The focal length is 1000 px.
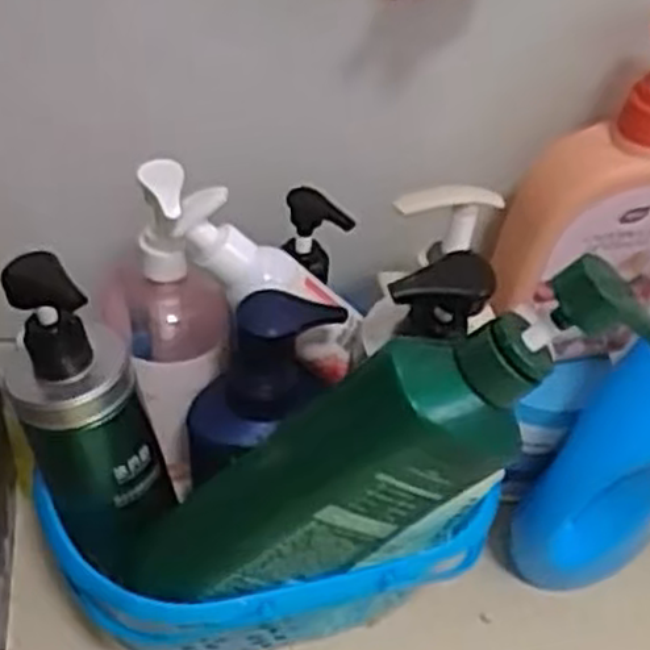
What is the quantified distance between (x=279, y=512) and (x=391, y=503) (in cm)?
5.2

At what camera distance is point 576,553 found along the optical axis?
2.014 ft

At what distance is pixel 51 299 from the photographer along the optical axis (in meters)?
0.449

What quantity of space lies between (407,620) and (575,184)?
28.7 centimetres

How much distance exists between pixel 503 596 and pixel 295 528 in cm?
25.0

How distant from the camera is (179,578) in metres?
0.486

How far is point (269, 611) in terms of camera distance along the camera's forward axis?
496mm

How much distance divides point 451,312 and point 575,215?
0.372 ft

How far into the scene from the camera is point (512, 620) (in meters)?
0.650

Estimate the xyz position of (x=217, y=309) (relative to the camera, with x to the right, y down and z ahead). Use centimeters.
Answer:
(-5.9, -0.8, 54.1)

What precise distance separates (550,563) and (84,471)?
0.299 m

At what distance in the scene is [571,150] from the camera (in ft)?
1.835

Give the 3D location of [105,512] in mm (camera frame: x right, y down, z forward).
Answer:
(-115, 99, 513)

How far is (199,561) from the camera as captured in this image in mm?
484

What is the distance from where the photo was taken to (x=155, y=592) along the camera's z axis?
0.490m

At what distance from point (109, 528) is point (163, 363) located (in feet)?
0.297

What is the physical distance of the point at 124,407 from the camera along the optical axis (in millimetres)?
494

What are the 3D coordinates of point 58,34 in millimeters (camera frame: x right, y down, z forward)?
(-138, -149, 520)
